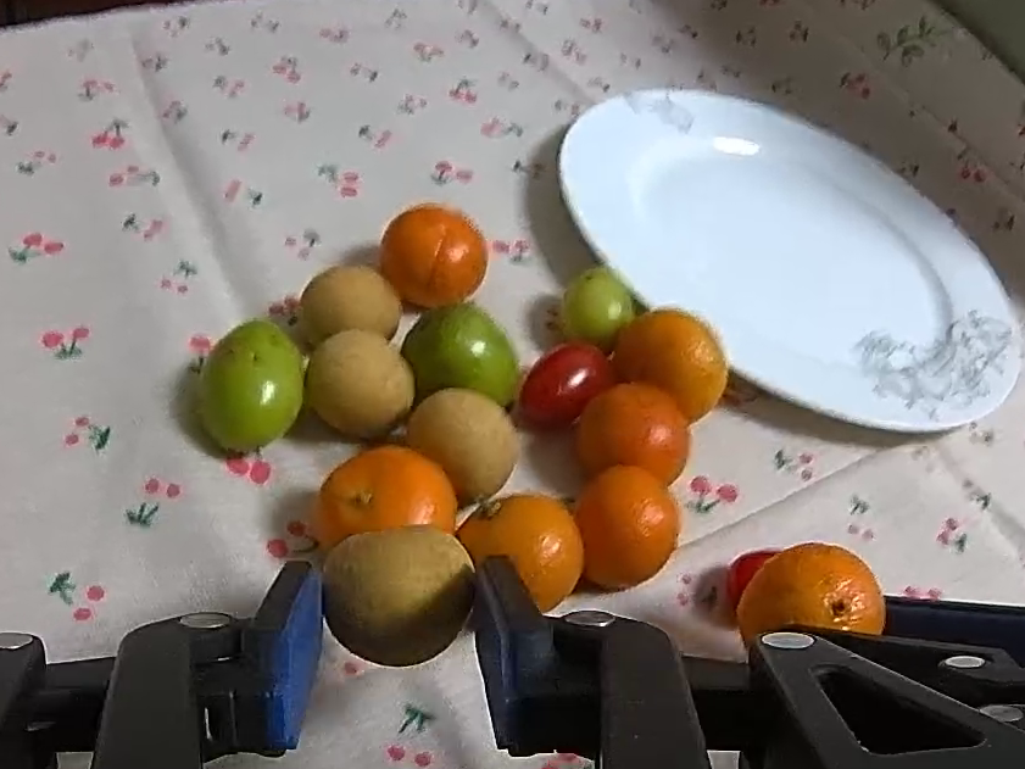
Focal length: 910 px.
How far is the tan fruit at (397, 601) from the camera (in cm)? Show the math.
Actual size ≈ 2.3 cm
Opposite edges: (397, 528), (397, 666)
Apparent size = 666 - 528 = 138 px
Depth = focal length × actual size / apparent size = 910 × 2.3 / 138 = 15.2 cm
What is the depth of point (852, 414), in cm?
26.6
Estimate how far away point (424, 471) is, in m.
0.21
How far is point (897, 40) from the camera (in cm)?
41.2
